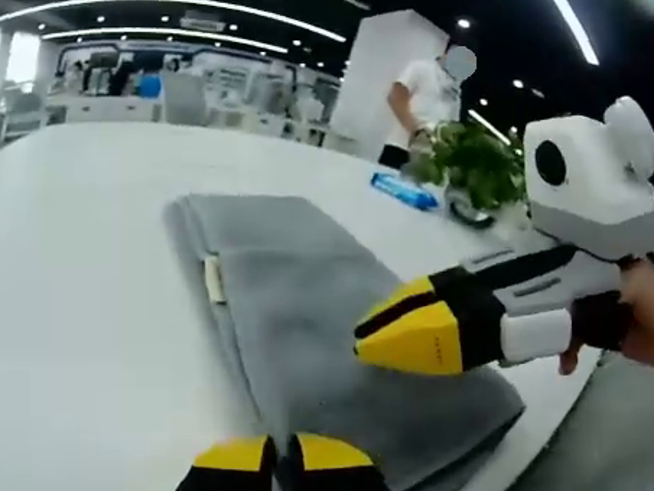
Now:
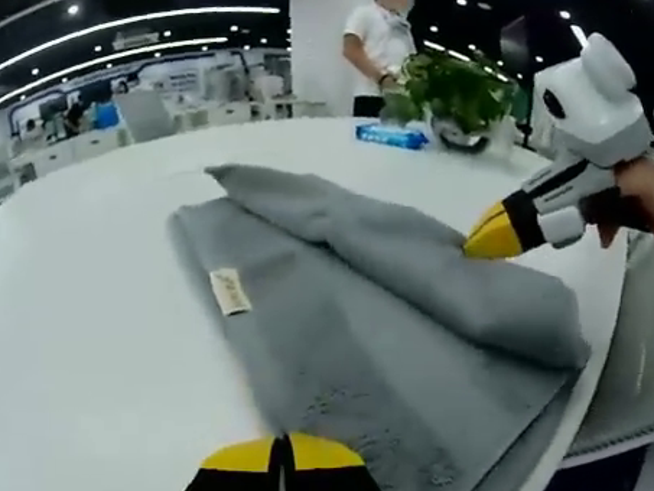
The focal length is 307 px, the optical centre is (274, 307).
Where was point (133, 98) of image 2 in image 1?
[179, 79]
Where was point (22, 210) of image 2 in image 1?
[42, 148]
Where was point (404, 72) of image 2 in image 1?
[437, 134]
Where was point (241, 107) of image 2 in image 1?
[276, 121]
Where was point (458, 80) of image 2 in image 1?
[483, 155]
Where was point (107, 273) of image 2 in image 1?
[103, 233]
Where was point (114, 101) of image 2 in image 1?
[161, 75]
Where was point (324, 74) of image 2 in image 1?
[364, 113]
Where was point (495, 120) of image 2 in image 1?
[508, 204]
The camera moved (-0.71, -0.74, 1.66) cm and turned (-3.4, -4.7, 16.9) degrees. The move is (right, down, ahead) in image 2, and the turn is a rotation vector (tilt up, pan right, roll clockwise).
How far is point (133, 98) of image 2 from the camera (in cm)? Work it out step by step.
Match in image 1: (179, 79)
Lens distortion: too large to triangulate
Depth ~ 128.1 cm
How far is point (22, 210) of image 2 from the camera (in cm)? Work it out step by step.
Match in image 1: (42, 148)
Lens distortion: too large to triangulate
Depth ~ 45.9 cm
